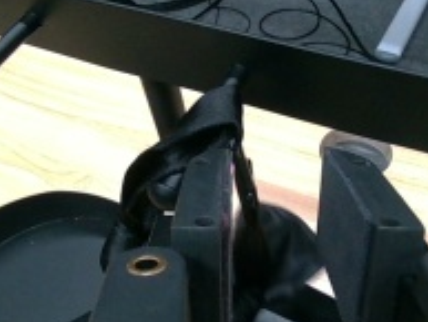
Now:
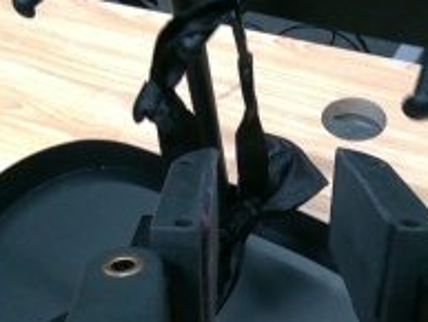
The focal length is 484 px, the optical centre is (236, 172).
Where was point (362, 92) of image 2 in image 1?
hidden
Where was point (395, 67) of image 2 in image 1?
hidden
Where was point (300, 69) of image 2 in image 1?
hidden
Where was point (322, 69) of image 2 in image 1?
hidden
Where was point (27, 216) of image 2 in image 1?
out of view
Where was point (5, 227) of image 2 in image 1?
out of view
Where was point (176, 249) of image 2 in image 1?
on the gripper
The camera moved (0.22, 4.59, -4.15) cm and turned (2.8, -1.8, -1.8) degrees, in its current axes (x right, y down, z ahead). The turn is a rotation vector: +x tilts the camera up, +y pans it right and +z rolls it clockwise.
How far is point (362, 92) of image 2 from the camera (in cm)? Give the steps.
In image 1: hidden, so can't triangulate
Estimated depth ≈ 39.6 cm
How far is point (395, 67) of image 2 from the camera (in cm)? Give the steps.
In image 1: hidden, so can't triangulate
Estimated depth ≈ 41.4 cm
